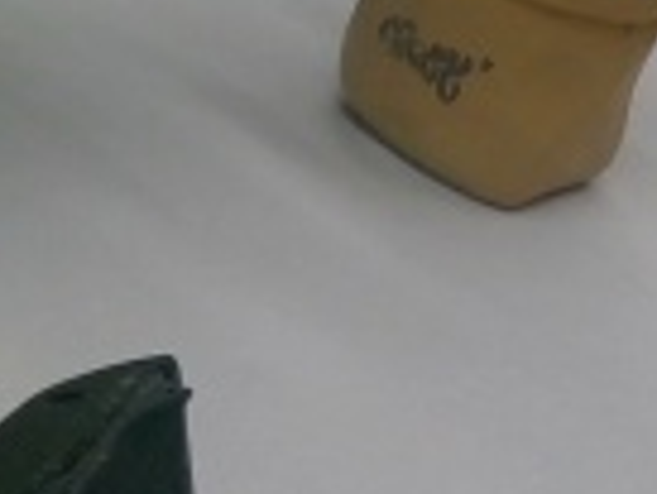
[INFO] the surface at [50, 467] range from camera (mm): 77
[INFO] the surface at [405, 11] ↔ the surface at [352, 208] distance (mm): 55
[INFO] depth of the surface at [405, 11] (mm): 285
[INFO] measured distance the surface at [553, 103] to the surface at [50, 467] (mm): 218
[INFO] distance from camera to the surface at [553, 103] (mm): 273
